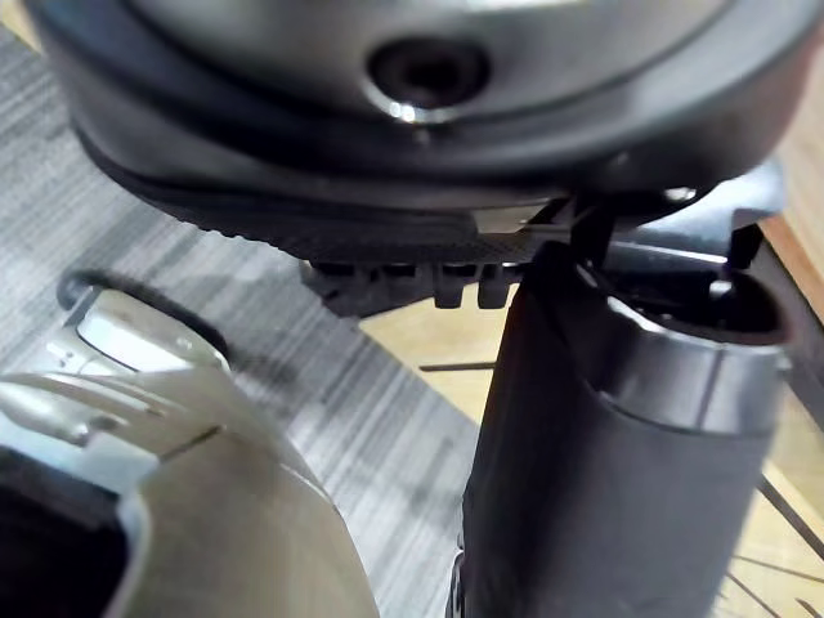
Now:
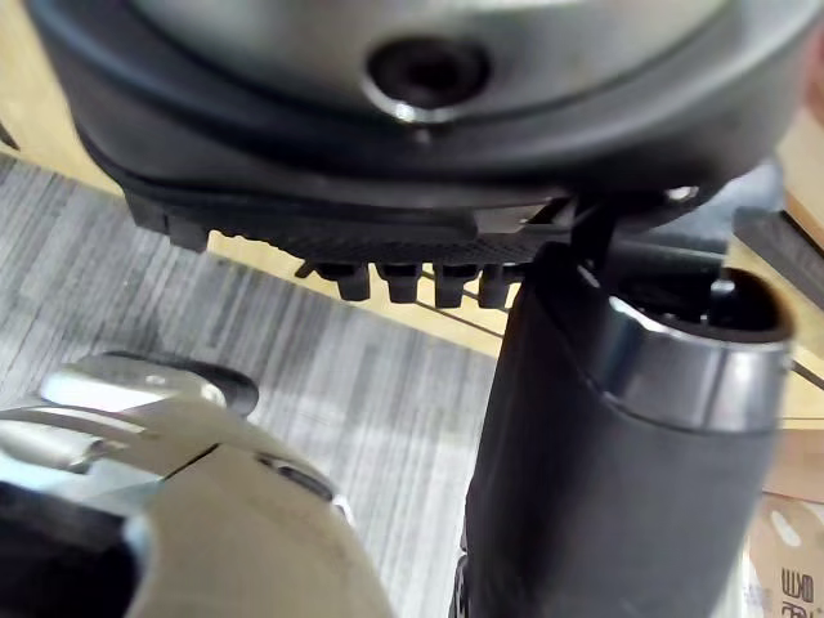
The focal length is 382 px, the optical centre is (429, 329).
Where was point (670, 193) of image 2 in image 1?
on the gripper
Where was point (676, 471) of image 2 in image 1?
moved
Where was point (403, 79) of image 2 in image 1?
on the gripper
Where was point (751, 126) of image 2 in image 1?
on the gripper
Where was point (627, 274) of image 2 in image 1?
on the gripper
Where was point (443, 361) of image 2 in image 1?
hidden
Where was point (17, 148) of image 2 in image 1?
hidden
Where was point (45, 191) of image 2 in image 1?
hidden
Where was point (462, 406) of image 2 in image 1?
hidden
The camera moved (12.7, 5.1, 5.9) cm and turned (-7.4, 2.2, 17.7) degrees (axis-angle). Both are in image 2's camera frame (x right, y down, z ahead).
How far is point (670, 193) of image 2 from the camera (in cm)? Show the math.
Same point in image 1: it moves with the camera, so can't triangulate
Depth ~ 5.6 cm
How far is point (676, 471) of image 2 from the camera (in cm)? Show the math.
Same point in image 1: it moved, so can't triangulate
Depth ~ 5.0 cm
